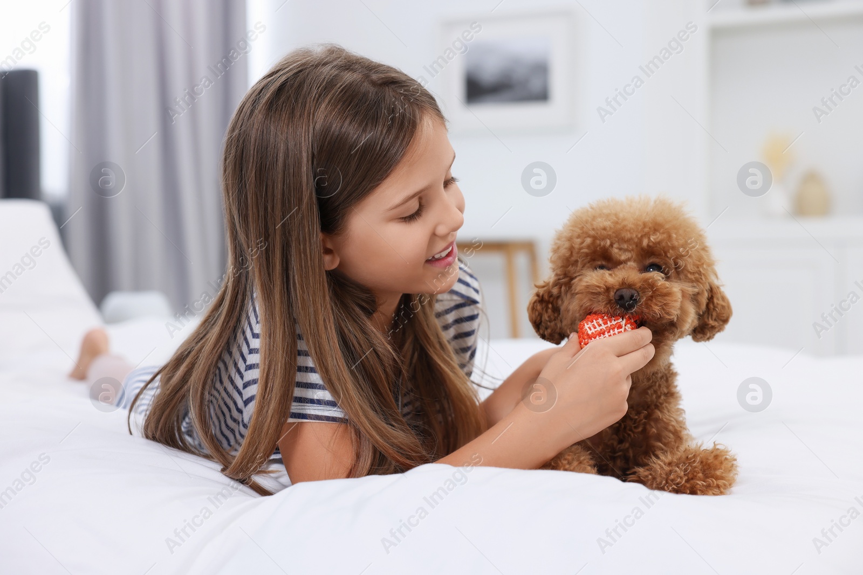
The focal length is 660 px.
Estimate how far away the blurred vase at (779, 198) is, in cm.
327.9
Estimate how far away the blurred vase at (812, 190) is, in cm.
321.7
